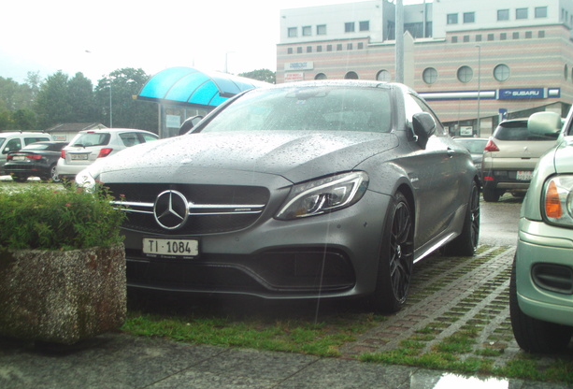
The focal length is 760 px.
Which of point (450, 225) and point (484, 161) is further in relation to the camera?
point (484, 161)

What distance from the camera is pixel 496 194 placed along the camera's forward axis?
53.7 feet

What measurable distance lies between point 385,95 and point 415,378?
2.91 m

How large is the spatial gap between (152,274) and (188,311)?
0.40 meters

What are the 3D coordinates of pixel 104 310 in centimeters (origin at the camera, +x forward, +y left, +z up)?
(381, 92, -59)

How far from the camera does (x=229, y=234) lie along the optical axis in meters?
4.13

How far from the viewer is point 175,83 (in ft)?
92.8

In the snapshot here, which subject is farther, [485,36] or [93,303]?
[485,36]

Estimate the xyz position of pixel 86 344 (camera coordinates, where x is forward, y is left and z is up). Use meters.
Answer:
(3.87, 1.02, -0.77)

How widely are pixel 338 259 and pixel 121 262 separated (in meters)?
1.17

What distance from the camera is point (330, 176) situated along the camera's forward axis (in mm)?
4237

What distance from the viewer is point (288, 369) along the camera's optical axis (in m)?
3.46

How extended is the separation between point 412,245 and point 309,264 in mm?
1107

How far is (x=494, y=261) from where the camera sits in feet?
23.3

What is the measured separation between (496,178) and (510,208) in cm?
110

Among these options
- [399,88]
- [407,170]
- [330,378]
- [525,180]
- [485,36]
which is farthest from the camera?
[485,36]

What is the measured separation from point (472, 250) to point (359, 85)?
2.34 metres

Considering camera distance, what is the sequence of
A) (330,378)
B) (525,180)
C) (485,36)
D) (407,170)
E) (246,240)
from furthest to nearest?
(485,36), (525,180), (407,170), (246,240), (330,378)

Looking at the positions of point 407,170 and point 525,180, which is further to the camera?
point 525,180

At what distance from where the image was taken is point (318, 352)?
12.1 feet

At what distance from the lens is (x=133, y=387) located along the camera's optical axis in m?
3.23

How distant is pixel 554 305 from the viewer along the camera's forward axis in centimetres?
319

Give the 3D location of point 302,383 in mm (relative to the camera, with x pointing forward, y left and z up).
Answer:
(3262, -69, -817)
